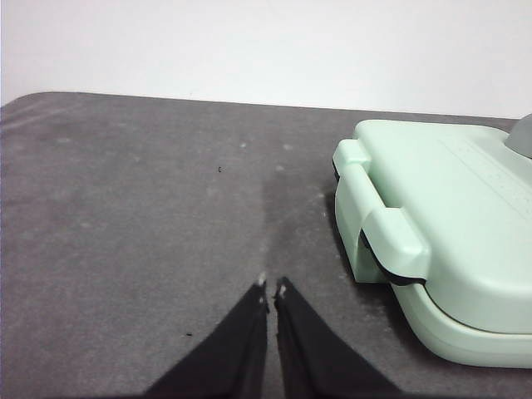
Ignoring sideways offset, the lid at pixel (451, 228) is ahead of the fingertips along the gripper's axis by 4.2 inches.
Aligning the TCP with the lid at pixel (451, 228) requires a shift to the right.
